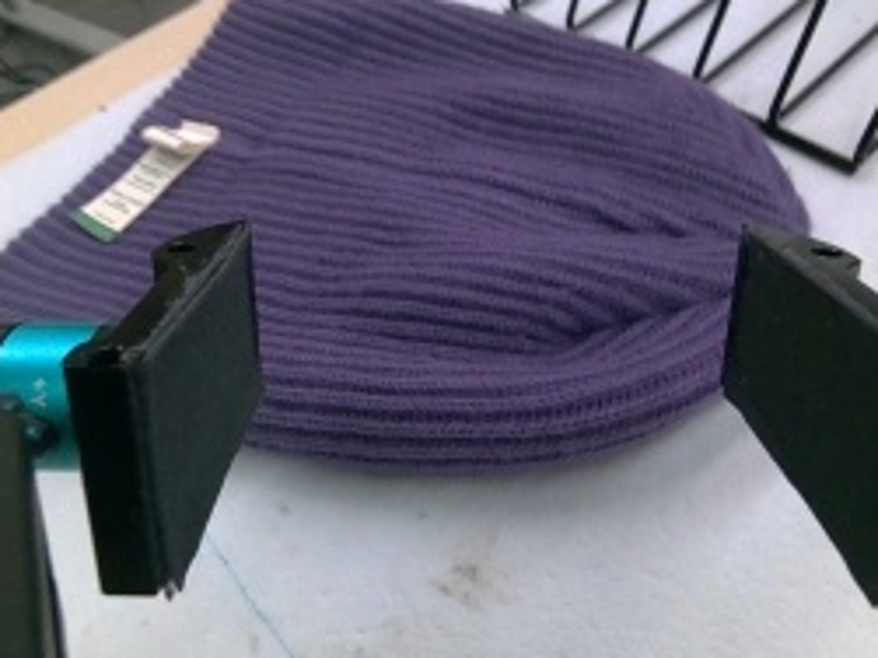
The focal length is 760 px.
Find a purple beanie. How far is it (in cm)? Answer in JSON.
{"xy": [449, 253], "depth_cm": 22.3}
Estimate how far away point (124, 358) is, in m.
0.071
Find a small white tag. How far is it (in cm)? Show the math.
Location: (152, 176)
Opposite edges: (86, 225), (192, 123)
Apparent span = √((192 − 86)² + (225 − 123)²) = 147 px
True span ≈ 5.5 cm
Distance = focal length × true span ÷ apparent span = 760 × 5.5 ÷ 147 = 28.4 cm
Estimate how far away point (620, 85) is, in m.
0.277
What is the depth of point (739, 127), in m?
0.249
